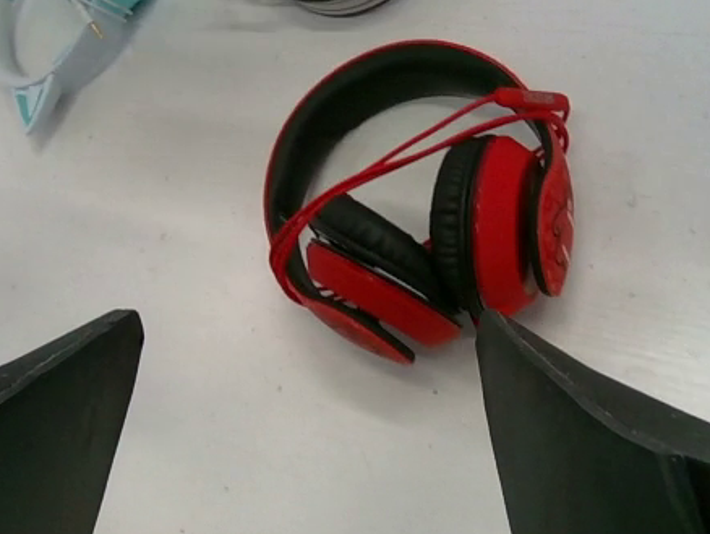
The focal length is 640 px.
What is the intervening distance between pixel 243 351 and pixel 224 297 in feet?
0.13

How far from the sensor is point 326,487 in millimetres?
349

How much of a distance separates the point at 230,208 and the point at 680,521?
0.38m

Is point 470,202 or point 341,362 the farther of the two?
point 341,362

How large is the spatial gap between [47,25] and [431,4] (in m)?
0.36

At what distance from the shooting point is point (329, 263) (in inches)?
11.69

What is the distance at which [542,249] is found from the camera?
0.27 metres

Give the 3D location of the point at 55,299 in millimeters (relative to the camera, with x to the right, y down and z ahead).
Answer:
(-222, 24, 462)

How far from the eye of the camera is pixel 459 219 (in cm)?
27.4

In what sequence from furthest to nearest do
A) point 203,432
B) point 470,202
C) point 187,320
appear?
point 187,320, point 203,432, point 470,202

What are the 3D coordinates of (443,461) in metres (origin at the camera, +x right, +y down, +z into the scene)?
(0.045, 0.100, 0.329)

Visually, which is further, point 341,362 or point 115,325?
point 341,362

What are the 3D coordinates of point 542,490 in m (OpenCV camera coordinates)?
(0.032, 0.038, 0.109)

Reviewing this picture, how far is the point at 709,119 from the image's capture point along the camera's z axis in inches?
12.82

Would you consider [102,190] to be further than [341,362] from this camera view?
Yes

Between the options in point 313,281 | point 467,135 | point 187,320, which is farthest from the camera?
point 187,320

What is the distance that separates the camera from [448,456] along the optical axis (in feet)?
1.08

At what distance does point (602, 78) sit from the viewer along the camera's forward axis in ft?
1.16

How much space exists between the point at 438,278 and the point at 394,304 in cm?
2.3

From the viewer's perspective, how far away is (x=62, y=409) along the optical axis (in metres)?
0.11

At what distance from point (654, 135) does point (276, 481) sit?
0.28 metres

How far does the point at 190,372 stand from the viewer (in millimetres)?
401
